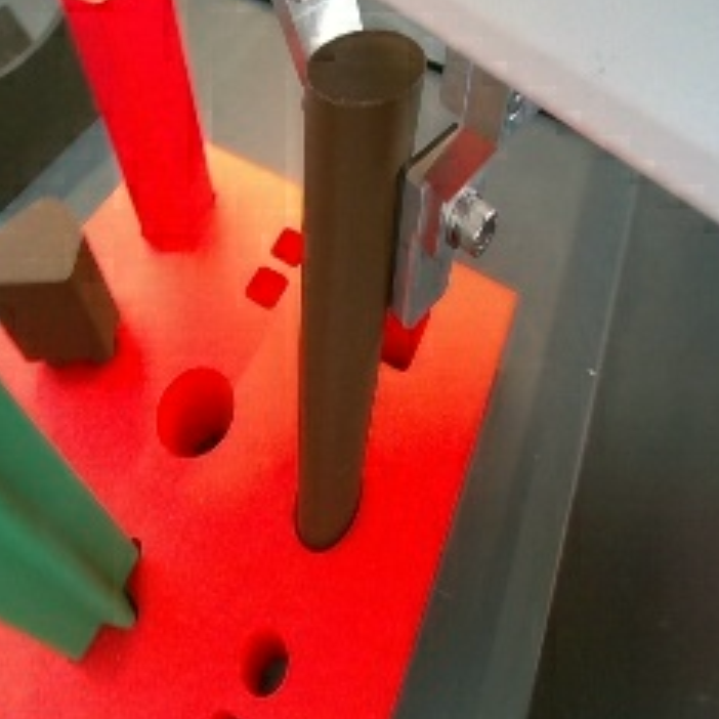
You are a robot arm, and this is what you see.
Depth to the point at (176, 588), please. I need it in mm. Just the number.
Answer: 184
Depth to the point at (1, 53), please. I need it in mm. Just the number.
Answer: 394
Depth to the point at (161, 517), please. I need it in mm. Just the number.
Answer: 196
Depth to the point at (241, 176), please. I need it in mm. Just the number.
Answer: 287
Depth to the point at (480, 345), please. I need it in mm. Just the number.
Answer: 237
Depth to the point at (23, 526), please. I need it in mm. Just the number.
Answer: 118
